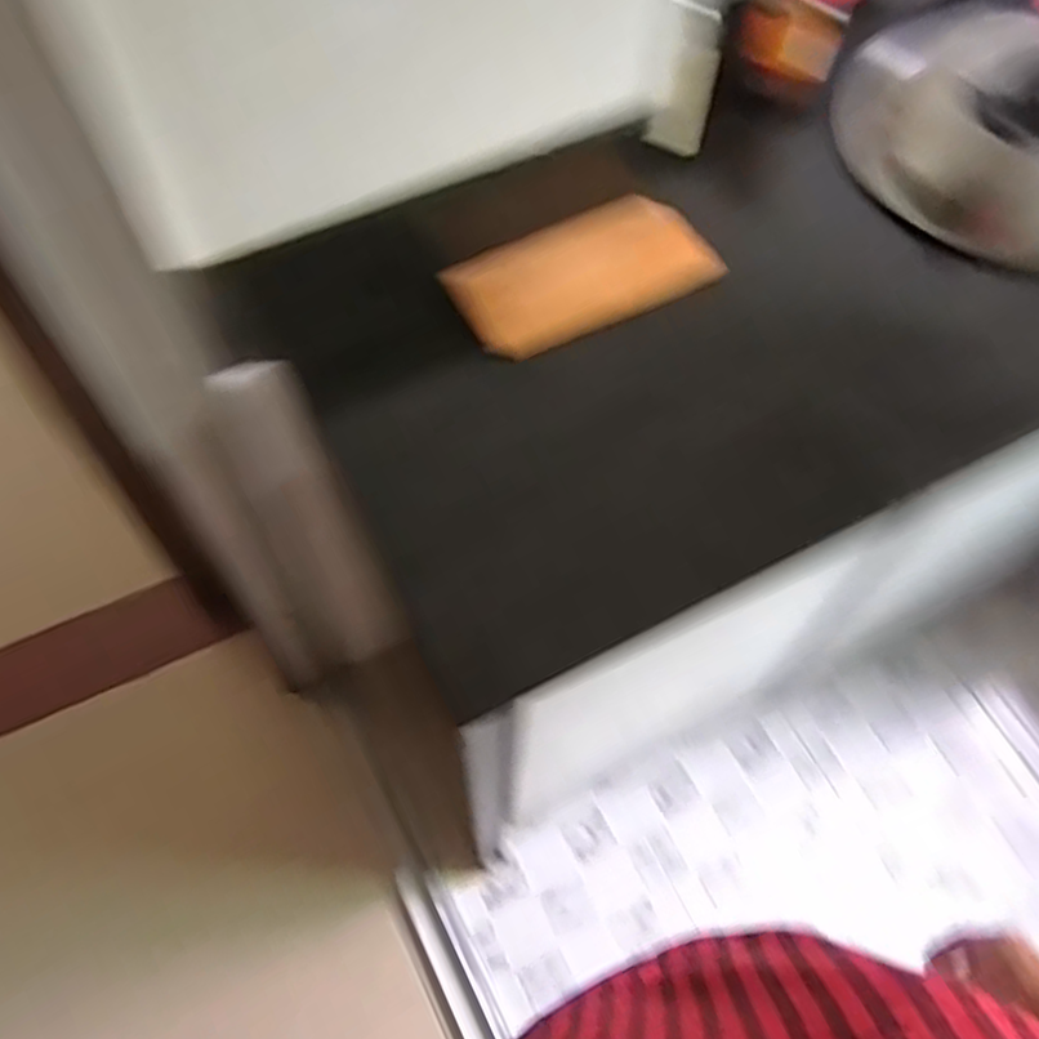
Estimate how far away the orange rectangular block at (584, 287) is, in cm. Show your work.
Opposite edges: (467, 323), (695, 230)
Actual size: about 23.3 cm
Size in the image = sqrt((695 - 467)^2 + (323 - 230)^2) = 246 px
Focal length: about 890 px
Distance from the camera = focal length * actual size / size in the image = 890 * 23.3 / 246 = 84.3 cm
